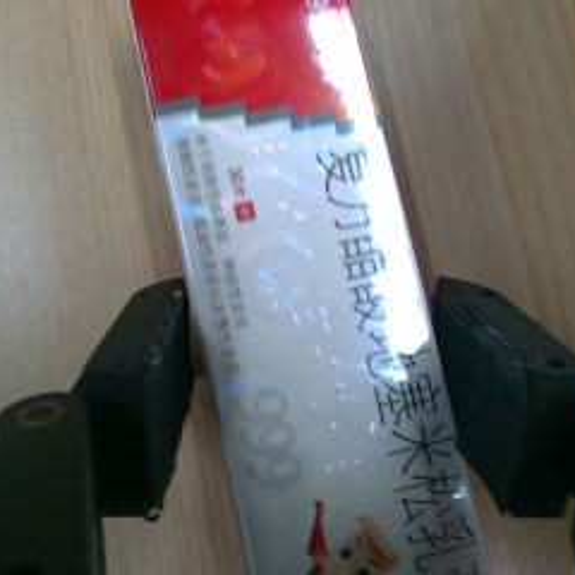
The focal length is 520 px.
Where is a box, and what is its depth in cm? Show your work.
Position in the image: (348, 470)
Edge pixels: (196, 310), (414, 263)
Apparent size = √((414 − 196)² + (310 − 263)²) = 223 px
Actual size ≈ 3.6 cm
Depth = focal length × actual size / apparent size = 520 × 3.6 / 223 = 8.4 cm
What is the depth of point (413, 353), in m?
0.082
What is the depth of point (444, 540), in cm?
8.7
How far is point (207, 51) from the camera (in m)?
0.090
